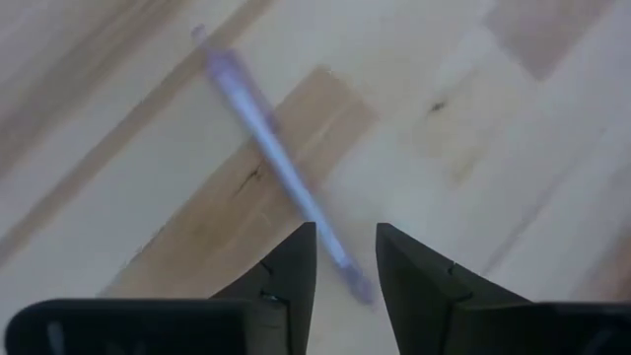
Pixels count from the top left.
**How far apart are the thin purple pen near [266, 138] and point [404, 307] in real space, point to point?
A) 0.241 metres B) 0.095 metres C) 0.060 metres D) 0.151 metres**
B

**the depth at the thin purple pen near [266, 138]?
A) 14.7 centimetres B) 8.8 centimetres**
A

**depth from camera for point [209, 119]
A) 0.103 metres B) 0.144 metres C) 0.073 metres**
B

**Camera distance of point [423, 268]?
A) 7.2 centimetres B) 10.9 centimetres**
A

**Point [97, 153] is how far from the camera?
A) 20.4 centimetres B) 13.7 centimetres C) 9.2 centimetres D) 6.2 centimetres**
B

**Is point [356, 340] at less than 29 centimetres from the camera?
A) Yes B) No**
A

